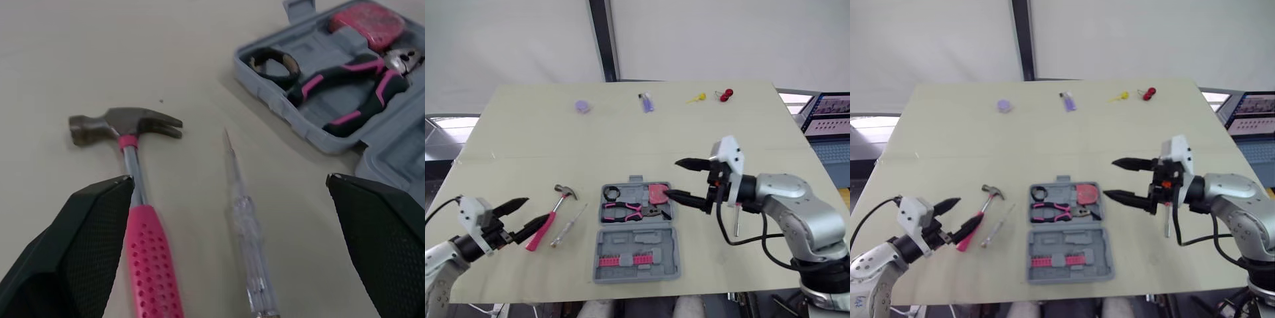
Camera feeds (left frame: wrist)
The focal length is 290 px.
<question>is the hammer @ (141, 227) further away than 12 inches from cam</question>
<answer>No.</answer>
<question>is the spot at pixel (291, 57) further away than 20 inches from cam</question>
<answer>No.</answer>
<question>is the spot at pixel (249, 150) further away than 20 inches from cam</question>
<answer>No.</answer>
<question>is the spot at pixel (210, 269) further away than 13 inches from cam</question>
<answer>No.</answer>
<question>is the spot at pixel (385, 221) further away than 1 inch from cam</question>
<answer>Yes.</answer>
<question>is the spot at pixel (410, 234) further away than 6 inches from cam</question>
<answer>No.</answer>
